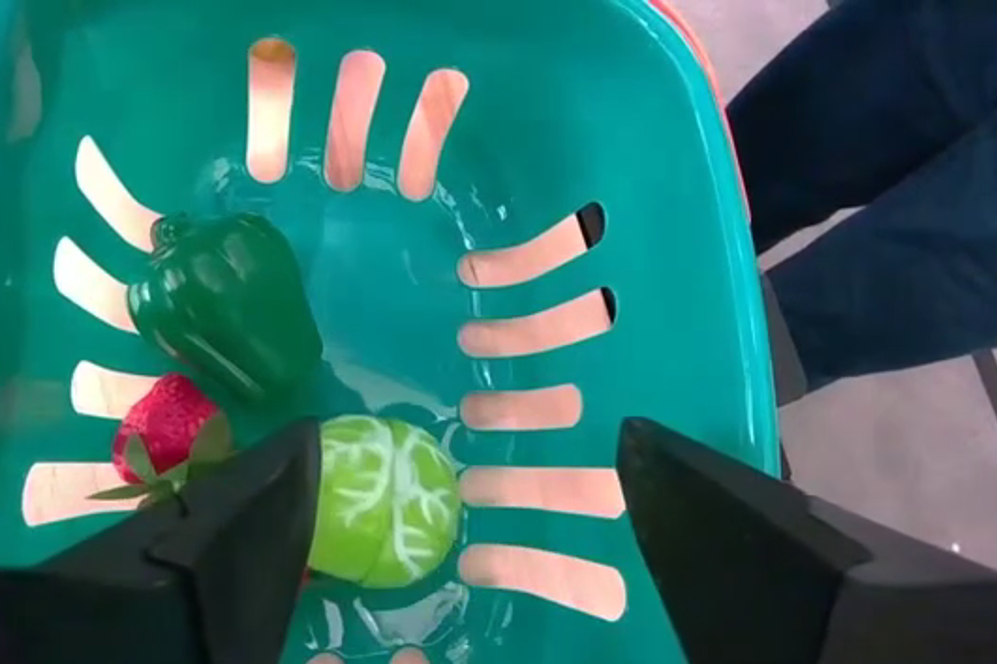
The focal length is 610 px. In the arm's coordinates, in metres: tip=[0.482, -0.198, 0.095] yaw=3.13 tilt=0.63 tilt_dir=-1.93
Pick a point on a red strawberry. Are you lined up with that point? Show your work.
Red strawberry: pixel (169, 413)
Where the gripper would land if lowered straight down: (421, 461)
Gap right in the image ~ -0.065 m
Gap up in the image ~ 0.013 m
Image right, in the arm's axes = (cos(yaw), sin(yaw)) = (cos(3.13), sin(3.13)) = (-1.000, 0.012)
Image up, in the arm's axes = (-sin(yaw), cos(yaw)) = (-0.012, -1.000)
Move = gap right * image right + gap up * image up = -0.065 * (-1.000, 0.012) + 0.013 * (-0.012, -1.000) = (0.065, -0.014) m
Goal = tip + move = (0.482, -0.198) + (0.065, -0.014) = (0.547, -0.212) m
Length of the move = sqrt(0.065**2 + (-0.014)**2) = 0.066 m
Lined up (within 0.02 m)? 0.066 >= 0.02, so no
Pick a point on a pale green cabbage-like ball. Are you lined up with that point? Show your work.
Pale green cabbage-like ball: pixel (387, 526)
Where the gripper would land if lowered straight down: (421, 461)
Gap right in the image ~ -0.009 m
Gap up in the image ~ -0.015 m
Image right, in the arm's axes = (cos(yaw), sin(yaw)) = (cos(3.13), sin(3.13)) = (-1.000, 0.012)
Image up, in the arm's axes = (-sin(yaw), cos(yaw)) = (-0.012, -1.000)
Move = gap right * image right + gap up * image up = -0.009 * (-1.000, 0.012) + (-0.015) * (-0.012, -1.000) = (0.009, 0.015) m
Goal = tip + move = (0.482, -0.198) + (0.009, 0.015) = (0.491, -0.183) m
Length of the move = sqrt(0.009**2 + 0.015**2) = 0.017 m
Lined up (within 0.02 m)? 0.017 < 0.02, so yes
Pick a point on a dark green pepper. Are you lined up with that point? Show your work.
Dark green pepper: pixel (220, 308)
Where the gripper would land if lowered straight down: (421, 461)
Gap right in the image ~ -0.052 m
Gap up in the image ~ 0.041 m
Image right, in the arm's axes = (cos(yaw), sin(yaw)) = (cos(3.13), sin(3.13)) = (-1.000, 0.012)
Image up, in the arm's axes = (-sin(yaw), cos(yaw)) = (-0.012, -1.000)
Move = gap right * image right + gap up * image up = -0.052 * (-1.000, 0.012) + 0.041 * (-0.012, -1.000) = (0.052, -0.042) m
Goal = tip + move = (0.482, -0.198) + (0.052, -0.042) = (0.534, -0.240) m
Length of the move = sqrt(0.052**2 + (-0.042)**2) = 0.067 m
Lined up (within 0.02 m)? 0.067 >= 0.02, so no
